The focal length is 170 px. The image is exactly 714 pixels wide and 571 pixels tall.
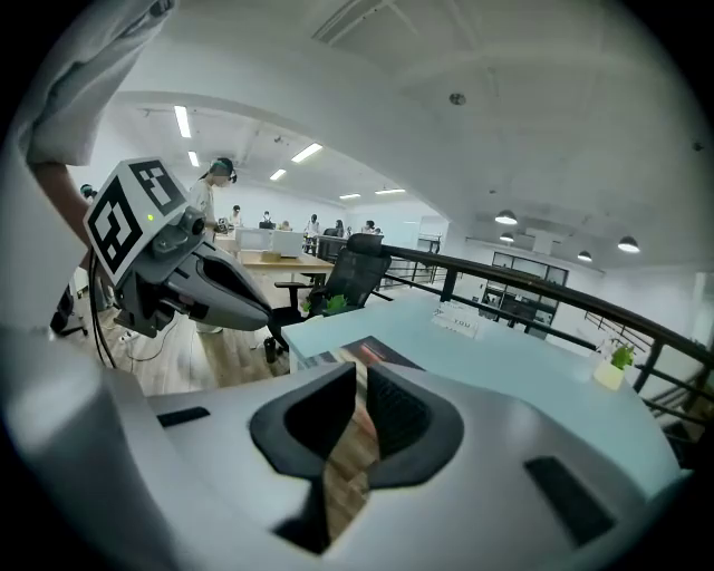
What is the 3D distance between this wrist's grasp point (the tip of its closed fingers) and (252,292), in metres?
0.127

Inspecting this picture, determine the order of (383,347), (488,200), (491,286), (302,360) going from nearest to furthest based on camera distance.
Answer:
(302,360) < (383,347) < (488,200) < (491,286)

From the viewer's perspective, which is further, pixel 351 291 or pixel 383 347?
pixel 351 291

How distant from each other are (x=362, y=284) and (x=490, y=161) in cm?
371.6

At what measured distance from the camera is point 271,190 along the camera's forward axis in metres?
5.092

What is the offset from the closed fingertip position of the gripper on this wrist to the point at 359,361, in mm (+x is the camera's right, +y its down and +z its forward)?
(1, 117, 223)

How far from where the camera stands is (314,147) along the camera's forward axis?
9.310ft

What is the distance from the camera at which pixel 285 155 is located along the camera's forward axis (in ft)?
12.240

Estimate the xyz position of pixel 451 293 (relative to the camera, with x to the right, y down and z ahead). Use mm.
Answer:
(534, 80, 942)

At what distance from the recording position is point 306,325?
439 mm

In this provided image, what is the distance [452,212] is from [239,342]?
5.463 meters

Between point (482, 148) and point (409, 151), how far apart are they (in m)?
1.447

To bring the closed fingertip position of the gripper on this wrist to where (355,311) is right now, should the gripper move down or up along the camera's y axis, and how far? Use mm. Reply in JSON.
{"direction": "down", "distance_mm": 56}

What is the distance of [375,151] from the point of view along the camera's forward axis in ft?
6.799

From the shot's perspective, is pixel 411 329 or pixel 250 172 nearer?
pixel 411 329

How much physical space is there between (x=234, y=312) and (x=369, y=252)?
3.733 ft

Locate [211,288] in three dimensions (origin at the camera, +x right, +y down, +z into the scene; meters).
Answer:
(-0.125, 0.006, 0.111)

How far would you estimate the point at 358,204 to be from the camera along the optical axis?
565.5 centimetres

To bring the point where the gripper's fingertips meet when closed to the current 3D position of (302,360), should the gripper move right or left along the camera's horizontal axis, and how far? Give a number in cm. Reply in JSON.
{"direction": "left", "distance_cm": 11.6}

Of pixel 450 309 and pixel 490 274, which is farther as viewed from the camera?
pixel 490 274

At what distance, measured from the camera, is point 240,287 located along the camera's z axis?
0.518 feet

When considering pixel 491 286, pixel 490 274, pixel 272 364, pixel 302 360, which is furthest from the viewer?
pixel 491 286

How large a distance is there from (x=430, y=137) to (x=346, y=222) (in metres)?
3.902

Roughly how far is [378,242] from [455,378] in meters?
1.004

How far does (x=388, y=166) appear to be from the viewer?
7.815 feet

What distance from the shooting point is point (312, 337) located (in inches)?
15.36

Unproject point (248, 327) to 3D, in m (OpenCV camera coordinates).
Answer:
(-0.110, 0.045, 0.139)
